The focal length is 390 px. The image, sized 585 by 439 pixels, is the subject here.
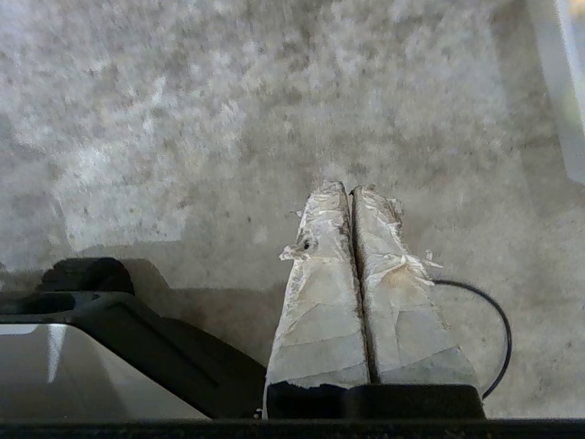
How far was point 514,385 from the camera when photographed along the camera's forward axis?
52.8cm

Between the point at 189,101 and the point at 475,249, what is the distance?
1.397 feet

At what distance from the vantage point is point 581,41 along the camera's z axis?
40.8cm

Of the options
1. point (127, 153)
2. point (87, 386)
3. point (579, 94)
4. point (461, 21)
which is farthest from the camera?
point (127, 153)

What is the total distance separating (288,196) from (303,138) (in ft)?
0.256

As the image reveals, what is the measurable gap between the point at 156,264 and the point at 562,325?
566mm

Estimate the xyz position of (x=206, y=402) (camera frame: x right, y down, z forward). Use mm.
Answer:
(-74, 158, 341)

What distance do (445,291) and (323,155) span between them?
0.805 feet

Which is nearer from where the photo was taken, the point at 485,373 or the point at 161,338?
the point at 161,338

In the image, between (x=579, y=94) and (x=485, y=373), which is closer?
(x=579, y=94)

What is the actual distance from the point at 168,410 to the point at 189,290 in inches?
9.89

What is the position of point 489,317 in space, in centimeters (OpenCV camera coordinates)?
(26.7, 13.4, 51.5)

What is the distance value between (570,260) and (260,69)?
0.476 m

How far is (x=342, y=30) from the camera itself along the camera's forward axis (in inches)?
19.33

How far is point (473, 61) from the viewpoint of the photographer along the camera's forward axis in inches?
18.70

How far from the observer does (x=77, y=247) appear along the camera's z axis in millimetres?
579

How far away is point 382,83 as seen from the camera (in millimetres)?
493

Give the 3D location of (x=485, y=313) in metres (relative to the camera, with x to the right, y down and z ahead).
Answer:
(0.261, 0.128, 0.515)

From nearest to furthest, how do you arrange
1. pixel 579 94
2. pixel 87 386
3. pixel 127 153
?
pixel 87 386, pixel 579 94, pixel 127 153

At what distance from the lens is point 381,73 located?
49.2 centimetres

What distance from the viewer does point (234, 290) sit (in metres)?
0.556

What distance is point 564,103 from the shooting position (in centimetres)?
43.3
